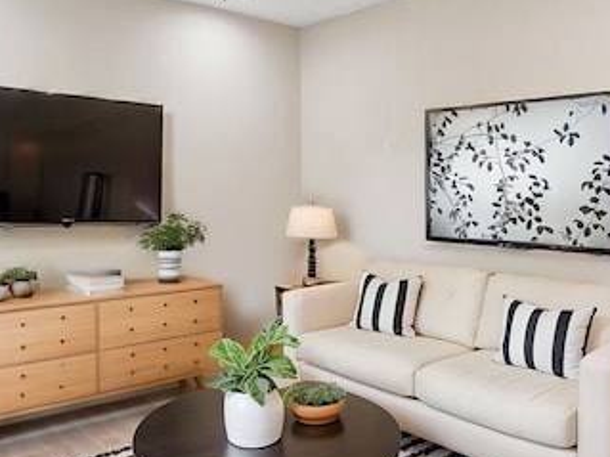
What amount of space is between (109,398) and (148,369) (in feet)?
1.59

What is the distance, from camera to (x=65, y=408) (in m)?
3.69

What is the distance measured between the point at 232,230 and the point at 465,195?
5.78ft

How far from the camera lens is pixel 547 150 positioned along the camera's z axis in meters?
3.38

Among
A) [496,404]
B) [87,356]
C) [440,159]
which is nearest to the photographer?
[496,404]

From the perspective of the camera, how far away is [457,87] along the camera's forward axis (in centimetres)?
386

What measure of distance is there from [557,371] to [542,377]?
0.28 feet

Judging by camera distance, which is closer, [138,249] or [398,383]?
[398,383]

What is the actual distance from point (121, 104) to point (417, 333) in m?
2.39

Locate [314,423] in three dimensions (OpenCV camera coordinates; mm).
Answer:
(34, 744, 2316)

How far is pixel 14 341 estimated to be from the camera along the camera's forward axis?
121 inches

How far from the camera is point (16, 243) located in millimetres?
3521

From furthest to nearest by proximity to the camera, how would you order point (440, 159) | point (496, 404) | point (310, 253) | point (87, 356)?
point (310, 253) → point (440, 159) → point (87, 356) → point (496, 404)

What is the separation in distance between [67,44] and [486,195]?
2.82 meters

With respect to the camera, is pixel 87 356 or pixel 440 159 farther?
pixel 440 159

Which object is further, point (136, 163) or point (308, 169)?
point (308, 169)

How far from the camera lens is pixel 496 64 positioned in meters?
3.64

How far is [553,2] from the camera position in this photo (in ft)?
11.0

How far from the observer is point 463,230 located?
12.6 feet

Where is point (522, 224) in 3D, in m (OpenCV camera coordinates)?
(1.29, -0.03, 3.52)

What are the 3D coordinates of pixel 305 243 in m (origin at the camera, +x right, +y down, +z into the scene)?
(0.00, 0.12, 4.98)

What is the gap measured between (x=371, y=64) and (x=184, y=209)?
1778 millimetres

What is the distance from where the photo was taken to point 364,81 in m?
4.46
